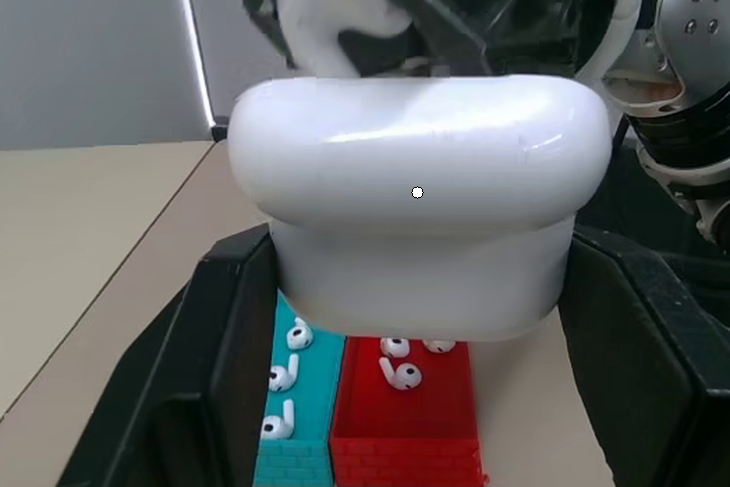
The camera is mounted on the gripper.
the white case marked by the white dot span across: 4cm.
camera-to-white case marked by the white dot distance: 7cm.
